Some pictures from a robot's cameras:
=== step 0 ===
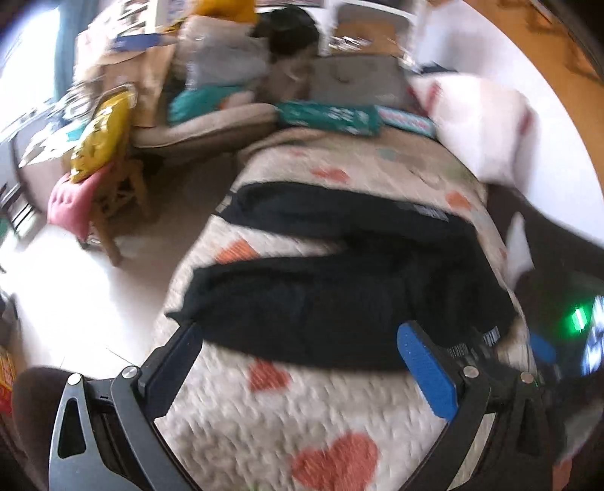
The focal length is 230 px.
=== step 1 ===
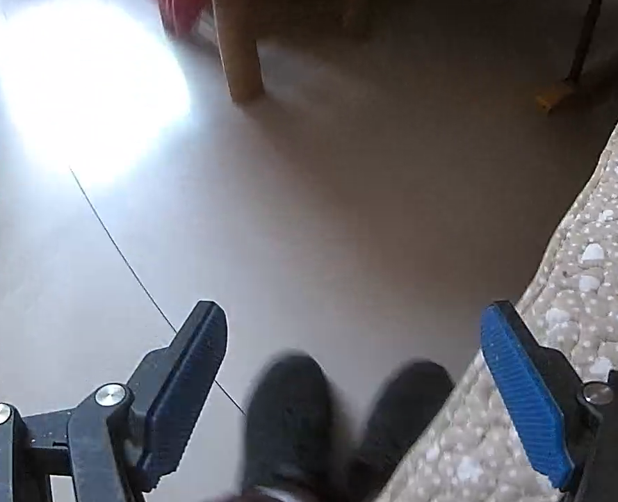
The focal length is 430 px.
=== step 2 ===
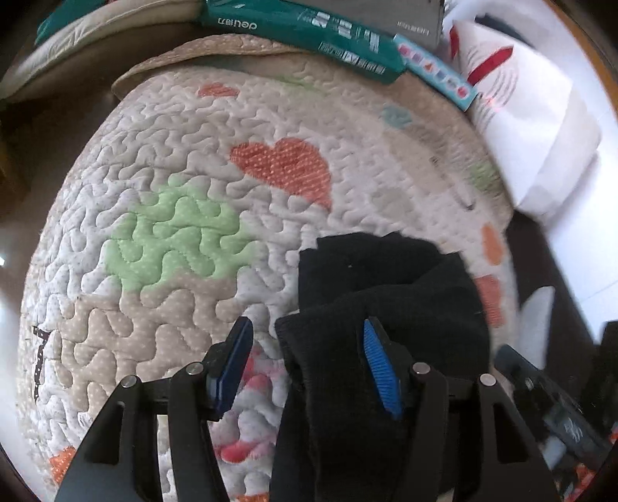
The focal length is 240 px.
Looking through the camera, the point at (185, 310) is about 12.2 cm away.
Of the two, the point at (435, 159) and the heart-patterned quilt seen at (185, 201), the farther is the point at (435, 159).
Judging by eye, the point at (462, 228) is 28.4 cm from the camera.
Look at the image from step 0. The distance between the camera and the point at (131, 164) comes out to 65.0 cm.
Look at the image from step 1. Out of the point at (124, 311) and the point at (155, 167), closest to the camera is the point at (124, 311).
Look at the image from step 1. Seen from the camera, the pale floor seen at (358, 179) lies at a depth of 59.8 cm.
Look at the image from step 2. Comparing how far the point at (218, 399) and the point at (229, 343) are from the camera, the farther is the point at (229, 343).
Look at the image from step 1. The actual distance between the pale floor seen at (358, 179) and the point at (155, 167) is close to 31.5 cm.
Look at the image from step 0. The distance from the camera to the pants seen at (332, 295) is 30.2 cm.
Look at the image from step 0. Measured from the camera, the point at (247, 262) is 31.9 cm away.
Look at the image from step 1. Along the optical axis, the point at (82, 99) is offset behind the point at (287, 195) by 12.1 cm.
